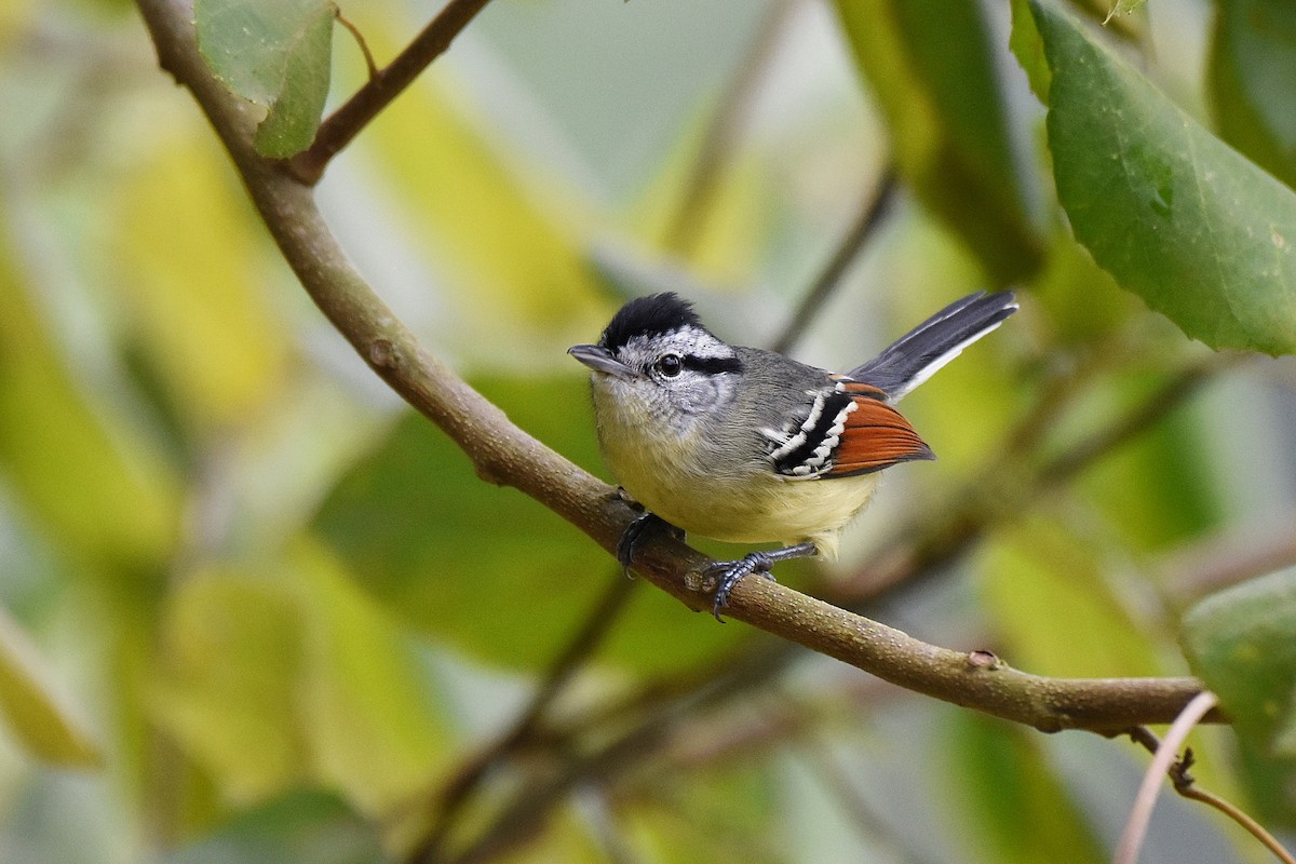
**Work out how far the green leaf near (494,545) is from the camera's viewpoint.
[a] 44 cm
[b] 195 cm
[c] 411 cm
[d] 92 cm**
a

**What's the camera's distance to the small bird near (758,428)?
[a] 20 cm
[b] 29 cm
[c] 43 cm
[d] 13 cm**
c

**the depth at the spot at pixel (1080,634)?
[a] 88 cm
[b] 180 cm
[c] 43 cm**
c

